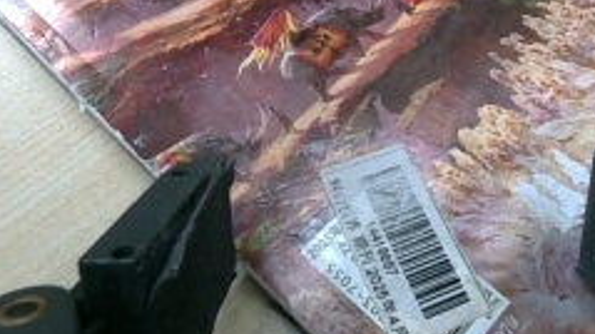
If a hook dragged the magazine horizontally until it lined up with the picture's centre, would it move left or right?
Left
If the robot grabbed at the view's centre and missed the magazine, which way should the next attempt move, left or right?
Right
